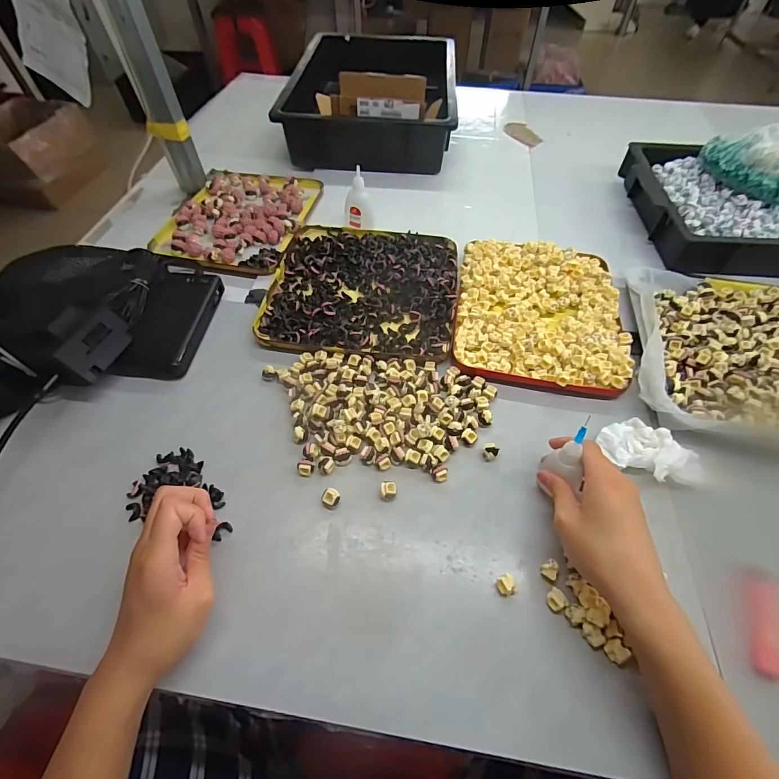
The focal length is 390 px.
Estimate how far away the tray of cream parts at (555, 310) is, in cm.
49.9
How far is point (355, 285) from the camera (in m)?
0.515
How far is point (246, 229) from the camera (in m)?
0.616
